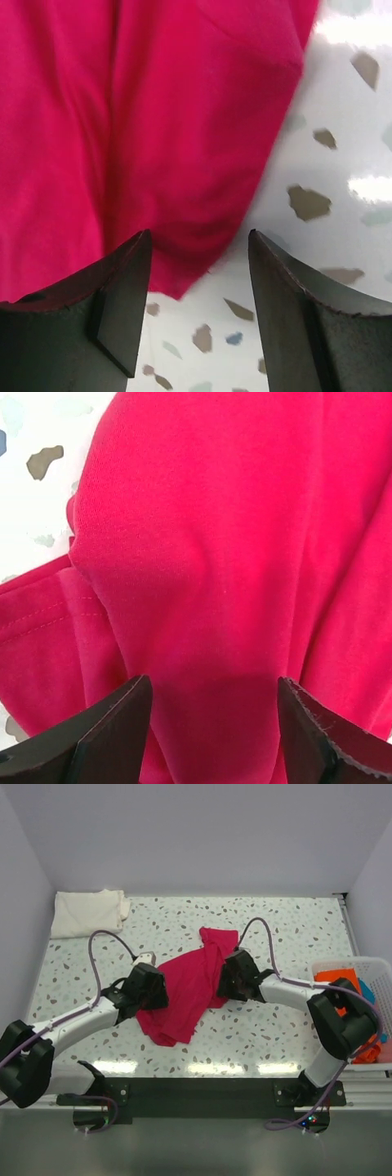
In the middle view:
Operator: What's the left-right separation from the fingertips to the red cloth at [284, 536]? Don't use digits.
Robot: Right: three centimetres
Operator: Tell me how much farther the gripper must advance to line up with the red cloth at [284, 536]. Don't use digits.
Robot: Seven centimetres
